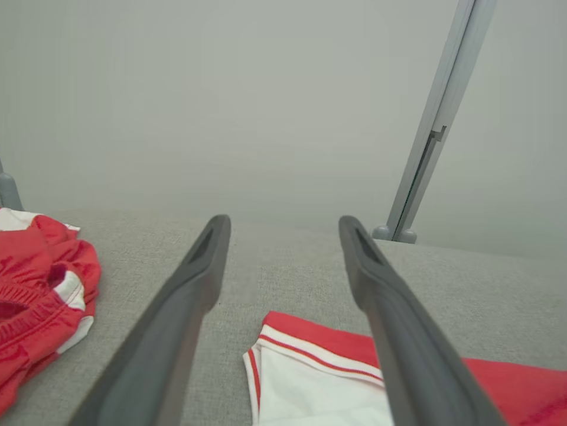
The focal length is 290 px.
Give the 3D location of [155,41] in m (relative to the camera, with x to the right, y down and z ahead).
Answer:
(-0.254, -0.339, 0.559)

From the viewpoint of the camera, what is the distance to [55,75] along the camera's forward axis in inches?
23.47

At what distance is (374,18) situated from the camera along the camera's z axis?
0.52 meters

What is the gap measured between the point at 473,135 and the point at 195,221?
60.1 cm

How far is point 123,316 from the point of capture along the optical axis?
0.813 ft

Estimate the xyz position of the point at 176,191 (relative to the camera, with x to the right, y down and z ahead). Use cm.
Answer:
(-26.1, -5.2, 70.8)

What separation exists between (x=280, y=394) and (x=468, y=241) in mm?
713

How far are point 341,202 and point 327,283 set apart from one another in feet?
1.33

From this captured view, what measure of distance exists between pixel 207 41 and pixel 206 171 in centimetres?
27.1

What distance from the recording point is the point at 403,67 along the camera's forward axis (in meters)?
0.55

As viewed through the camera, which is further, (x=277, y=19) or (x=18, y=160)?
(x=18, y=160)

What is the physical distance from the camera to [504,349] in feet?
0.83

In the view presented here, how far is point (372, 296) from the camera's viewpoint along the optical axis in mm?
76

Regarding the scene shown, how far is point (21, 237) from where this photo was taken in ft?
0.80

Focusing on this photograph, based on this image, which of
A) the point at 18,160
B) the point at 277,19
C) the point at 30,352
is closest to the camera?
the point at 30,352

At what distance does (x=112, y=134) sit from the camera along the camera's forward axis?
651 millimetres

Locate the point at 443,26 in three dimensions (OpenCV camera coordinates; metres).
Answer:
(0.303, -0.354, 0.515)

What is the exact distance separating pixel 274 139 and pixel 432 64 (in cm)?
35.2

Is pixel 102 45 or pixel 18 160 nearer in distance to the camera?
pixel 102 45

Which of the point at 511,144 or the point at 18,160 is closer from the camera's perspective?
the point at 511,144

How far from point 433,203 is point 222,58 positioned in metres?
0.58

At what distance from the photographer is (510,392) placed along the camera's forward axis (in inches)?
8.21

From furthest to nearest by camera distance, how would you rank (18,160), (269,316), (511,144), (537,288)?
(18,160), (511,144), (537,288), (269,316)
